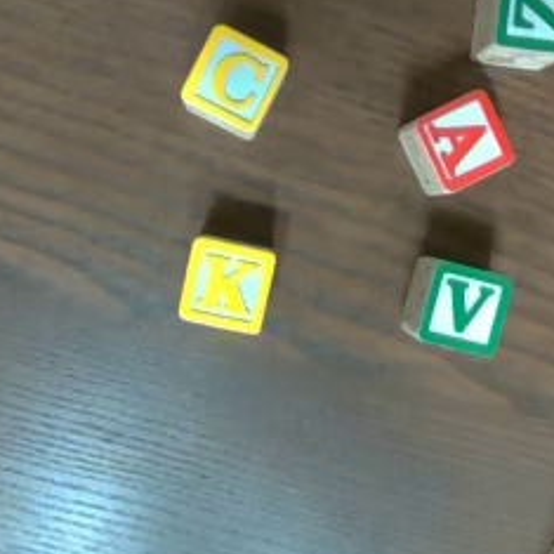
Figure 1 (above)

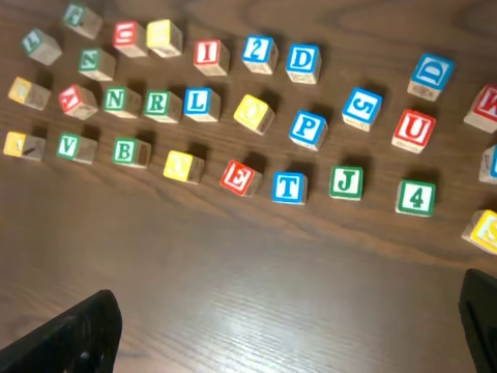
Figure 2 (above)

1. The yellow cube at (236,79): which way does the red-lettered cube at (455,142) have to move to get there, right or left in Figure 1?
Left
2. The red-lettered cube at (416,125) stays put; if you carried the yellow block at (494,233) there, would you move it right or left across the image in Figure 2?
Left
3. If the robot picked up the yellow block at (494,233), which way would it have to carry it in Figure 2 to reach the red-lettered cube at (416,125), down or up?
Up
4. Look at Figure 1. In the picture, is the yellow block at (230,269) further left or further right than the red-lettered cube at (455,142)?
Left
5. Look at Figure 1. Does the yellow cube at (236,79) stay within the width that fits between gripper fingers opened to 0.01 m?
No
